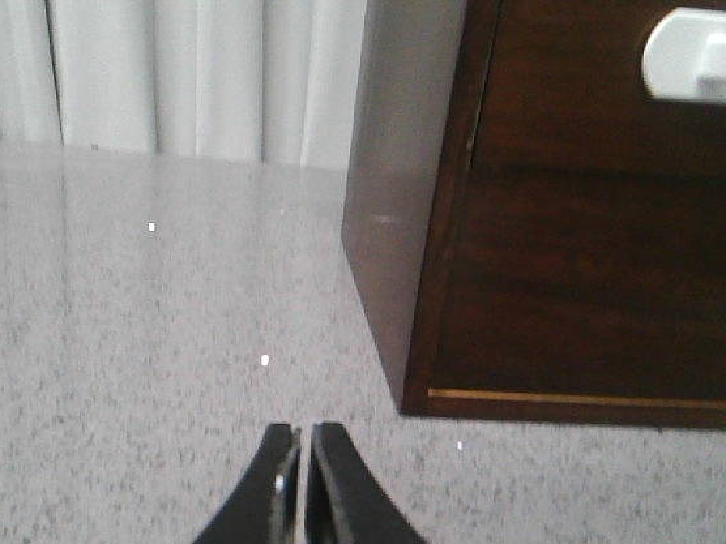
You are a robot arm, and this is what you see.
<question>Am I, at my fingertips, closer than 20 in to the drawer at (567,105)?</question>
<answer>Yes.</answer>
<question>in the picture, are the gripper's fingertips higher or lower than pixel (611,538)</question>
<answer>Higher.</answer>
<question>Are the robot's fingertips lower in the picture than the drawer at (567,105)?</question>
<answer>Yes.</answer>
